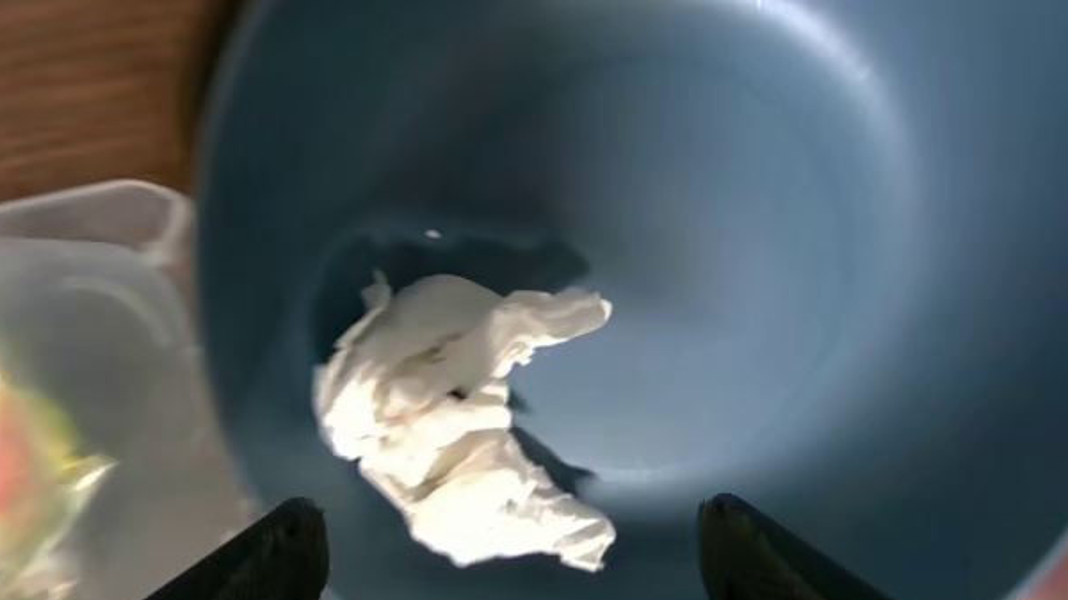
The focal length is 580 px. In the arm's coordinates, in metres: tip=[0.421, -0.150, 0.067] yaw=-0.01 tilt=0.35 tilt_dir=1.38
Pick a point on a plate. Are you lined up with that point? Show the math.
Plate: at (789, 267)
Where the gripper would land: (493, 451)
Error right in the picture: about 0.086 m
Error up in the picture: about 0.042 m
Picture right, in the arm's axes = (cos(yaw), sin(yaw)) = (cos(-0.01), sin(-0.01)) = (1.000, -0.010)
Picture up, in the arm's axes = (-sin(yaw), cos(yaw)) = (0.010, 1.000)
Move = error right * picture right + error up * picture up = 0.086 * (1.000, -0.010) + 0.042 * (0.010, 1.000) = (0.086, 0.041) m
Goal = tip + move = (0.421, -0.150) + (0.086, 0.041) = (0.507, -0.109) m
Distance to move = sqrt(0.086^2 + 0.041^2) = 0.095 m
Lined up (within 0.02 m)? 0.095 >= 0.02, so no
